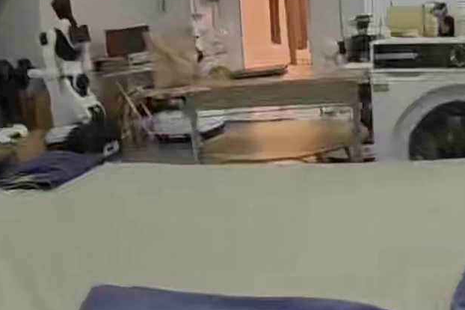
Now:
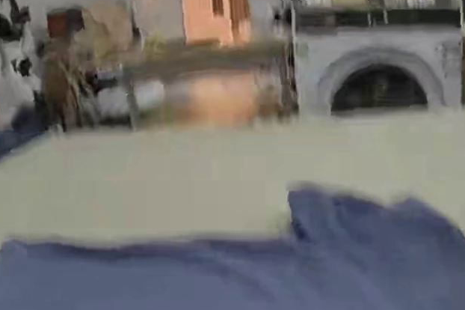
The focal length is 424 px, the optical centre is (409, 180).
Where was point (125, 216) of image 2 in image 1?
[200, 278]
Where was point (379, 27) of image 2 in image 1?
[462, 65]
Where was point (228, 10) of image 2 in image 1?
[286, 37]
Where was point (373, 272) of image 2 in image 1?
out of view
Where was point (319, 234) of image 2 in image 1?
out of view
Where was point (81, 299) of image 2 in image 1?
out of view
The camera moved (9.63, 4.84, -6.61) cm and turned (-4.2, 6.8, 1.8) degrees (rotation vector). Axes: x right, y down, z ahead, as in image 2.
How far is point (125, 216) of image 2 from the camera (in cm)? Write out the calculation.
Same point in image 1: (200, 278)
Lens distortion: too large to triangulate
Depth by eye ~ 54.9 cm
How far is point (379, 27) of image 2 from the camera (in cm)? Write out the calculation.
Same point in image 1: (462, 65)
Lens distortion: too large to triangulate
Depth by eye ~ 136.2 cm
